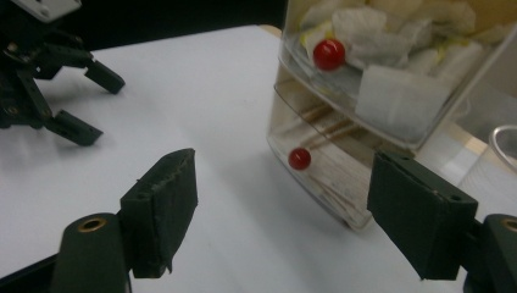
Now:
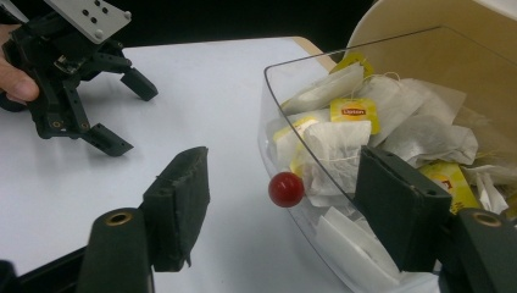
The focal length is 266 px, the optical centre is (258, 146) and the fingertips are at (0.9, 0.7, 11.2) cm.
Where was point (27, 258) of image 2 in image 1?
out of view
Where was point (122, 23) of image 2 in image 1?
[72, 6]
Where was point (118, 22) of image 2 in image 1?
[67, 4]
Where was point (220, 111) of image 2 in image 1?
[193, 94]
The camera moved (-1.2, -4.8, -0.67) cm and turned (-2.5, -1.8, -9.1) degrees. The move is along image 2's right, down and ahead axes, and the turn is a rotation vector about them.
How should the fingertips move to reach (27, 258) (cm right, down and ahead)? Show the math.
In image 1: out of view, so can't triangulate
Depth by eye ≈ 19.5 cm
Right of the camera ≈ -17.1 cm
Down from the camera ≈ 8.3 cm
Offset = (right, down, depth) - fingertips = (-17.1, 8.3, 19.5) - (0.9, 0.7, 11.2) = (-18.0, 7.6, 8.3) cm
Would the fingertips close on that exact spot? no
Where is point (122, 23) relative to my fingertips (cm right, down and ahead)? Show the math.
In image 1: (72, 6)
Lens distortion: small
Corrected for the turn = (72, 6) rotated by (2.5, 1.8, 9.1) degrees = (105, -34)
Parallax in y = -34 - 23 = -57 px
Pixels from centre = -34 - 146 = -180 px
Depth = (focal length * move down - pixels from centre * move ahead) / parallax = (266 * (-4.8) - (-180) * (-0.67)) / (-57) = (-1276.8 - 120.6) / (-57) = -1397.4 / (-57) = 24.5 cm
Right of the camera = (x - centre x) * depth / focal length = (122 - 258) * 24.5 / 266 = -12.5 cm
Down from the camera = (y - centre y) * depth / focal length = (23 - 146) * 24.5 / 266 = -11.3 cm
Offset = (right, down, depth) - fingertips = (-12.5, -11.3, 24.5) - (0.9, 0.7, 11.2) = (-13.4, -12.0, 13.3) cm
Would the fingertips close on that exact spot? no
